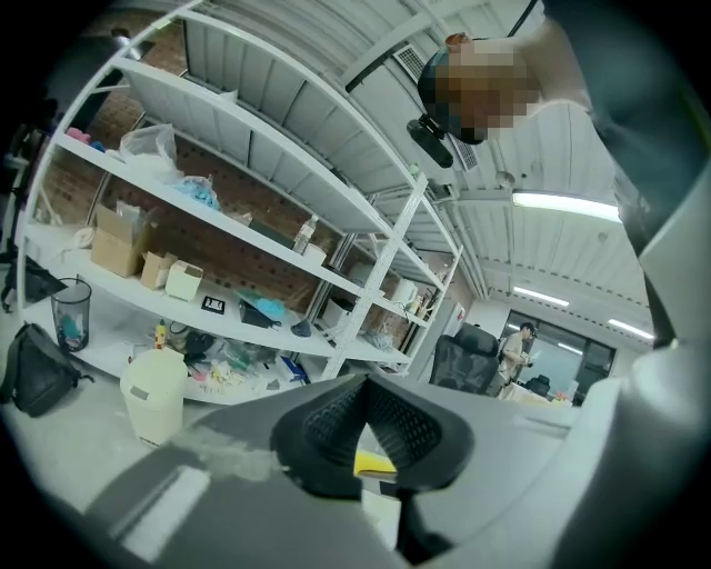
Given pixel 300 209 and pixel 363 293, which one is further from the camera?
pixel 300 209

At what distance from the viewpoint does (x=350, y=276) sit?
4.975 feet

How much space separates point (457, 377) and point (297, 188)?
1.61 m

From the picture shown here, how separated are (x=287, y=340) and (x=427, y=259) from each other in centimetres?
215.4

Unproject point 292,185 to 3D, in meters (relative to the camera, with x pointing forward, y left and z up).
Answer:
(0.936, 0.426, 0.657)

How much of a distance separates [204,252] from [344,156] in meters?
1.20

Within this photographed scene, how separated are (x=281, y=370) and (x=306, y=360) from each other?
1.184 feet

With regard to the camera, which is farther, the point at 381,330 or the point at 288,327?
the point at 381,330

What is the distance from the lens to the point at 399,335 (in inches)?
92.65

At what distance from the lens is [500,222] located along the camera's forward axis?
188.2 cm

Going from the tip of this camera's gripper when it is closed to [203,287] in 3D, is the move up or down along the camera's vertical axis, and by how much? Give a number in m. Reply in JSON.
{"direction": "up", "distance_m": 0.054}

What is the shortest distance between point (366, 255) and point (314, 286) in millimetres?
597

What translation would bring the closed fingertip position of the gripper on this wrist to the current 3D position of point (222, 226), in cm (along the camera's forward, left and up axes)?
(39.3, 51.6, 28.2)

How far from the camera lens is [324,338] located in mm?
1155

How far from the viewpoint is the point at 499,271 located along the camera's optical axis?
2633 mm

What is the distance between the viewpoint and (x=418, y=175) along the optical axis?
1049 mm

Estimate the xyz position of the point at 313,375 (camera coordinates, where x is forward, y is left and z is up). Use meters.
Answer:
(1.269, 0.375, -0.727)

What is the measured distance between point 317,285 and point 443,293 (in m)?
1.24

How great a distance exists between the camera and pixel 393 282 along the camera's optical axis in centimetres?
204.6

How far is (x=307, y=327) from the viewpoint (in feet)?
3.17

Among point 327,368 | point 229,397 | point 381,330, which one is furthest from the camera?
point 381,330

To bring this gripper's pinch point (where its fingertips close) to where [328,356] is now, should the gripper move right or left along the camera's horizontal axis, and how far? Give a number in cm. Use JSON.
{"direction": "left", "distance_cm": 19.3}

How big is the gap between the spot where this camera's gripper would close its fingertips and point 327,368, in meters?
1.00

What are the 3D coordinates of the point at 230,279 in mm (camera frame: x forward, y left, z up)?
(1050, 940, 57)

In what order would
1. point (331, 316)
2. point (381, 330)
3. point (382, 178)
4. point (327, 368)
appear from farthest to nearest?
1. point (381, 330)
2. point (331, 316)
3. point (382, 178)
4. point (327, 368)

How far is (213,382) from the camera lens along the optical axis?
64.7 centimetres

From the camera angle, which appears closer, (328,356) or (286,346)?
(286,346)
